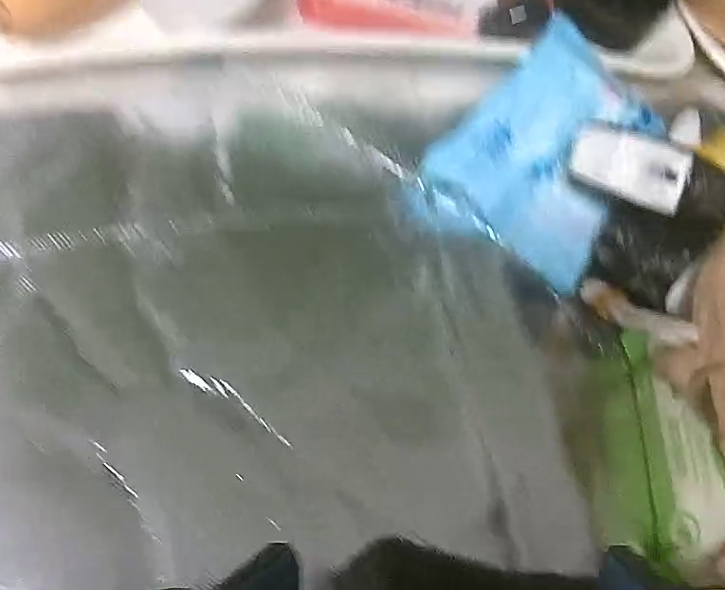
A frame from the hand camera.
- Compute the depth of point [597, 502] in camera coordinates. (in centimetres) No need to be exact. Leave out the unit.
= 24
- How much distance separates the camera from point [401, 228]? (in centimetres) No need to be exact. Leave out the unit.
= 27
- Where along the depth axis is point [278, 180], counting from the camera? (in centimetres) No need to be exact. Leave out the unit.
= 27
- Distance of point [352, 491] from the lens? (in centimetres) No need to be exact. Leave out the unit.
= 22
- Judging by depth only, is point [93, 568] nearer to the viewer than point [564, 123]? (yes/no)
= yes
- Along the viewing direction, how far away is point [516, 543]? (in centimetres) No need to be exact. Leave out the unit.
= 22
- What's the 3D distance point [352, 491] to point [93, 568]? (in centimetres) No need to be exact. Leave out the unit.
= 9
